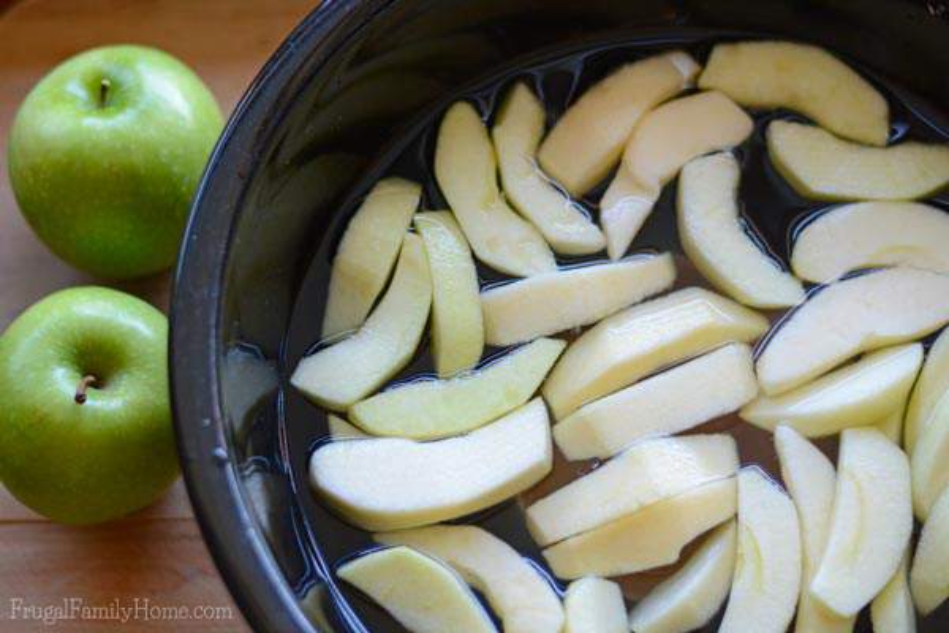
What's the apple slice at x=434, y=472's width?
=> 2 cm
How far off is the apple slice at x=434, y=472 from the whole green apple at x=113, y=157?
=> 14 cm
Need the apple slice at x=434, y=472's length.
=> 7 cm
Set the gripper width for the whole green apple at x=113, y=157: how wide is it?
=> 7 cm
